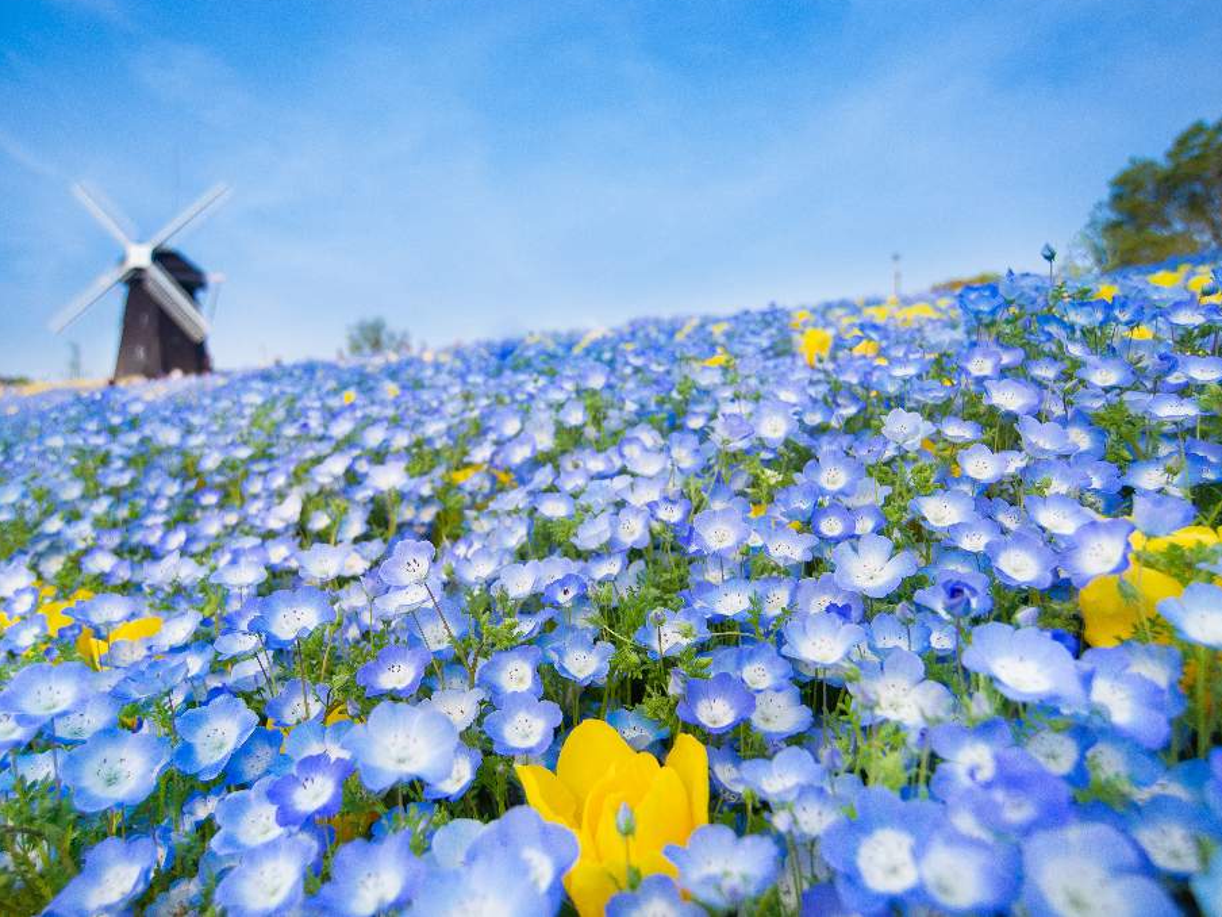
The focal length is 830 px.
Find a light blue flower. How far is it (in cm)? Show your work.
Location: (114, 768)
Edge pixels: (66, 786), (169, 749)
Apparent size = √((169 − 66)² + (786 − 749)²) = 109 px
Physical size ≈ 2.9 cm
Distance from the camera = focal length × physical size ÷ apparent size = 830 × 2.9 ÷ 109 = 22.1 cm
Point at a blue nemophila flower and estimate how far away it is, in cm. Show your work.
Location: (1025, 664)
Edge pixels: (972, 640), (1084, 693)
Apparent size = √((1084 − 972)² + (693 − 640)²) = 124 px
Physical size ≈ 2.8 cm
Distance from the camera = focal length × physical size ÷ apparent size = 830 × 2.8 ÷ 124 = 18.7 cm
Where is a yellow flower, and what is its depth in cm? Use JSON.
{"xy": [1141, 586], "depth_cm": 21.4}
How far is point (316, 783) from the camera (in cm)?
19.8
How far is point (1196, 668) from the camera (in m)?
0.190
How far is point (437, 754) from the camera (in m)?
0.203
